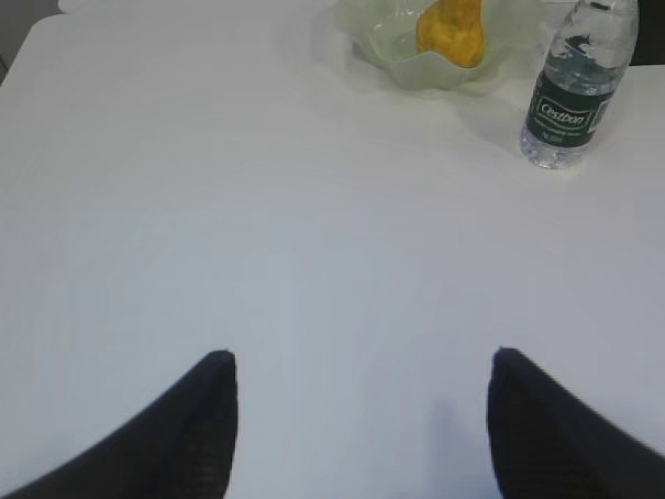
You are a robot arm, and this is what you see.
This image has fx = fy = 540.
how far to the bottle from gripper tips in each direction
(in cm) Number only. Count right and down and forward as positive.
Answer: (16.8, -3.6, 33.9)
